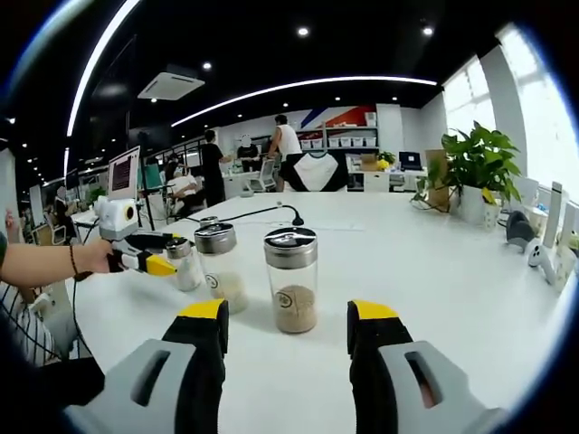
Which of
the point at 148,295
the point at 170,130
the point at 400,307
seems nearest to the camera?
the point at 400,307

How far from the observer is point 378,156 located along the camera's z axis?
277.7cm

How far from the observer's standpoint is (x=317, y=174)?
50.97 inches

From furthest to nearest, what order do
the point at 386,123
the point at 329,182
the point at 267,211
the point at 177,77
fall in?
the point at 386,123 > the point at 177,77 > the point at 329,182 > the point at 267,211

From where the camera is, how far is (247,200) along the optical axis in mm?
1051

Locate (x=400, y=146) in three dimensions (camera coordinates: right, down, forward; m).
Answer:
(2.832, -1.774, 3.957)

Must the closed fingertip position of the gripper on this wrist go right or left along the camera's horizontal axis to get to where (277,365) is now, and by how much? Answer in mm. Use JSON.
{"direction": "left", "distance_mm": 22}

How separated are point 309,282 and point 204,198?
2.526 meters

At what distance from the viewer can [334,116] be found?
4567 mm

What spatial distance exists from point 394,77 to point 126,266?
13.297 feet

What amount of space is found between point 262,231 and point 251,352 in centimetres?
40.1

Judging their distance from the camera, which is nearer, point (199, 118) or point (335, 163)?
point (335, 163)

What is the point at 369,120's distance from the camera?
159.56 inches

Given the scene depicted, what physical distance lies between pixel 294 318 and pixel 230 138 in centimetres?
606.9

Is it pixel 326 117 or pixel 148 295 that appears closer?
pixel 148 295

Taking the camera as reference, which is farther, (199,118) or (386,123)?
(199,118)

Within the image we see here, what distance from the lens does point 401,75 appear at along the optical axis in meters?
2.429

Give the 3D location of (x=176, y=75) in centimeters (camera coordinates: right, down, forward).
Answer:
(-162.1, -208.4, 185.5)

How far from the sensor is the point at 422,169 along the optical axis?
8.053ft

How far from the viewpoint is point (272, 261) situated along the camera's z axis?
6.91 inches

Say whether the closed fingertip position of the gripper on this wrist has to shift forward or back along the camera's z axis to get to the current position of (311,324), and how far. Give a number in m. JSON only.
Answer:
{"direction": "forward", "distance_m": 0.074}

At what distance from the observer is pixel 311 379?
0.135 m

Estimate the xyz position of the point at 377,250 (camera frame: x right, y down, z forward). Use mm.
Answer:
(198, 71, 382)

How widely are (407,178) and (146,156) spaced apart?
14.963ft

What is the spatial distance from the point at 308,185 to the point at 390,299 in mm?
1125

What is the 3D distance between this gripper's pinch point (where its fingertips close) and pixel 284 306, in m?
0.072

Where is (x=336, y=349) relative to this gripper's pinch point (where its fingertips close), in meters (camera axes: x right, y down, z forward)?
(0.043, 0.091, 0.041)
